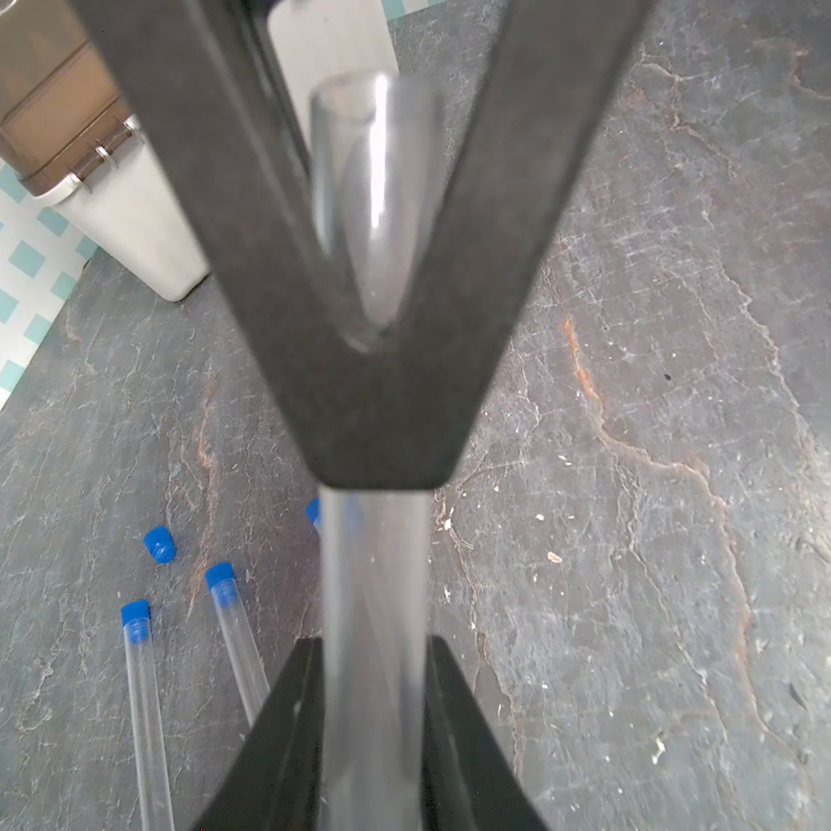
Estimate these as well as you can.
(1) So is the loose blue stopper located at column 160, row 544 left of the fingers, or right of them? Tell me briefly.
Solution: Confirmed: left.
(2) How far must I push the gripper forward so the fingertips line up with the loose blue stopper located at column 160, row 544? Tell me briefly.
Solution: 0.173 metres or so.
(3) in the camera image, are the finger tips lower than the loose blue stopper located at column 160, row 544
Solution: Yes.
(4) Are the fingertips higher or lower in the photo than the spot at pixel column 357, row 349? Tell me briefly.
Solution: In the photo, the fingertips appear lower than the spot at pixel column 357, row 349.
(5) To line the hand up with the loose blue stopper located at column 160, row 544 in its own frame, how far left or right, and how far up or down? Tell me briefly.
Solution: Shift 0.137 metres to the left and 0.129 metres down.
